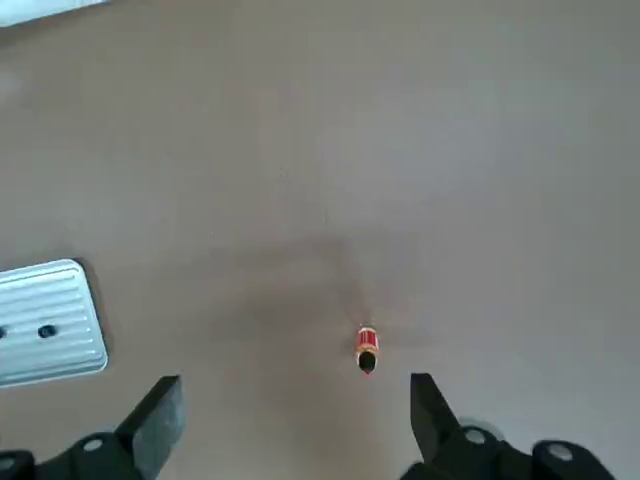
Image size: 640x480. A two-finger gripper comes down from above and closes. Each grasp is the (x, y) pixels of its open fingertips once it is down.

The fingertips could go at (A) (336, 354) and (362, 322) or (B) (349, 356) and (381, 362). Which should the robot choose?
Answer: B

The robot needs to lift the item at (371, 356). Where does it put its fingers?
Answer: [[349, 351], [384, 352]]

